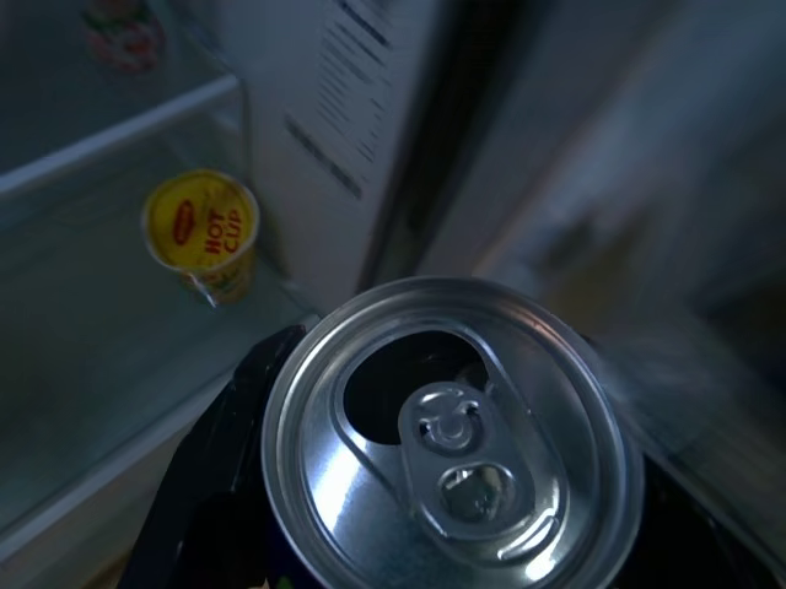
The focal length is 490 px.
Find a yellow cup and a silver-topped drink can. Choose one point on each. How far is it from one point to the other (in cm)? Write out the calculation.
Yellow cup: pixel (200, 232), depth ≈ 41.8 cm
Silver-topped drink can: pixel (450, 442), depth ≈ 6.7 cm
Offset across the image ≈ 18.7 cm
Depth offset = 41.8 − 6.7 = 35.1 cm
Distance = √(offset across the image² + depth offset²) = √(18.7² + 35.1²) = 39.8 cm
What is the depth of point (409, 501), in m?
0.07
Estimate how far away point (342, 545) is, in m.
0.06
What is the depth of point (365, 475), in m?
0.07
